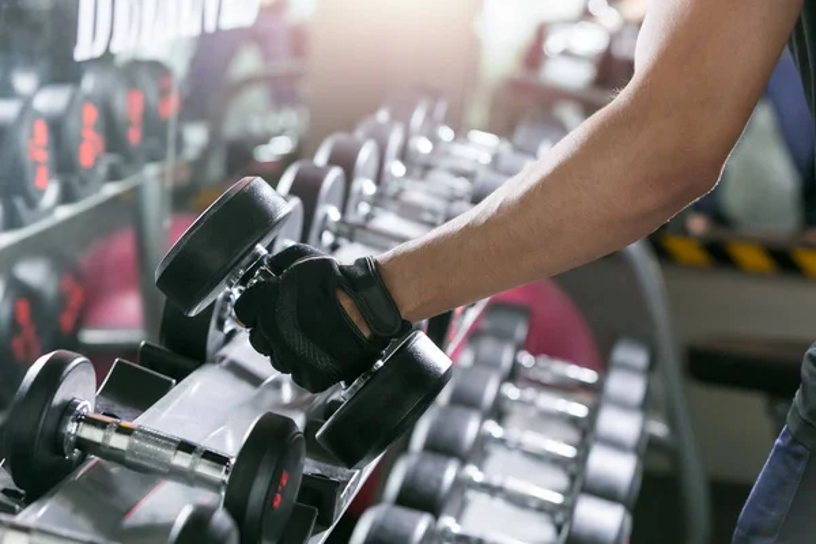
Tell me how long the knurled dumbbell handle at (150,450) is, end to end.
13 centimeters.

Tell me the width of the knurled dumbbell handle at (150,450) in the real world.
3 centimeters.

need distance the black weightlifting glove at (318,317) to the knurled dumbbell handle at (150,450)
18 centimeters.

How wide must the gripper open to fit around the black weightlifting glove?
11 centimeters.

How much distance separates the camera from the black weightlifting glove?
130 centimeters.

Estimate depth: the knurled dumbbell handle at (150,450).
123 centimeters.

